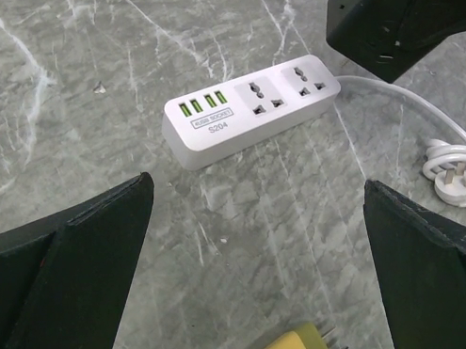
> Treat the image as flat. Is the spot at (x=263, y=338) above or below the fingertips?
below
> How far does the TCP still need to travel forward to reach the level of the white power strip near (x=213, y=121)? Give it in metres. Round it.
approximately 0.11 metres
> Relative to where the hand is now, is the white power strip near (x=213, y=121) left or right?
left
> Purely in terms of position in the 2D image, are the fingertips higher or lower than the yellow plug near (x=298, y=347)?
higher
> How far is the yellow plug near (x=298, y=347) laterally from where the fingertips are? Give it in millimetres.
right: 22 millimetres
